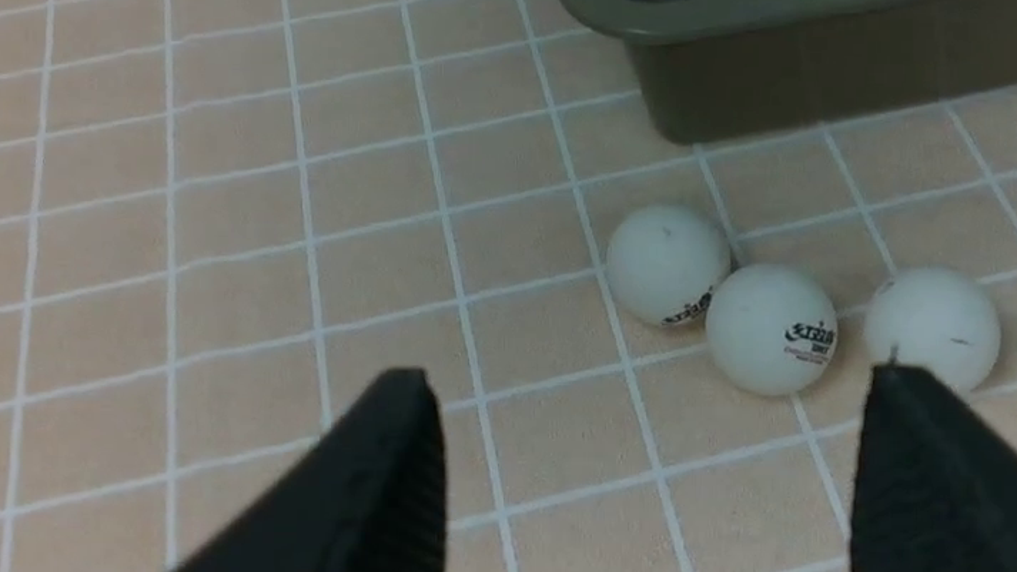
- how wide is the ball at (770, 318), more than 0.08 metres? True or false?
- false
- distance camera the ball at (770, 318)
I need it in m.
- Depth: 0.378 metres.
